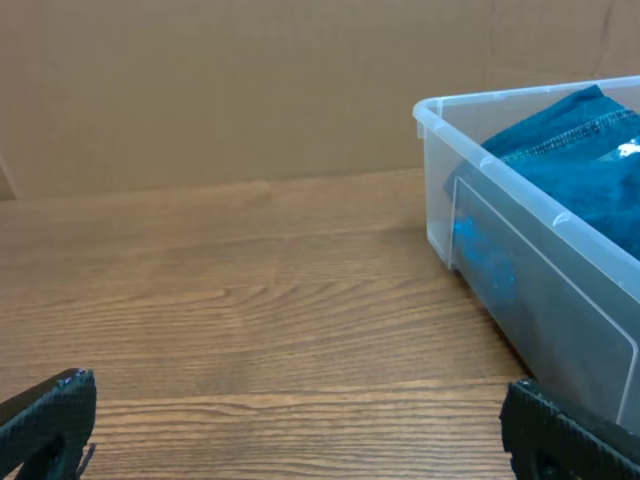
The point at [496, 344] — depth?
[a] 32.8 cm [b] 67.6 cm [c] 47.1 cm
[a] 32.8 cm
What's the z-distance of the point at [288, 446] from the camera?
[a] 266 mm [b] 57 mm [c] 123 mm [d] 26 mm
[a] 266 mm
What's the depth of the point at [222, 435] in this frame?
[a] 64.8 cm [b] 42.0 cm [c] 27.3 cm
[c] 27.3 cm
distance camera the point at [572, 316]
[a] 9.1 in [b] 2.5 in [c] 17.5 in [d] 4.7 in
[a] 9.1 in
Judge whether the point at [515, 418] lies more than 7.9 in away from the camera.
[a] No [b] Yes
[a] No
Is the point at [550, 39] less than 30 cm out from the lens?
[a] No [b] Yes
[a] No
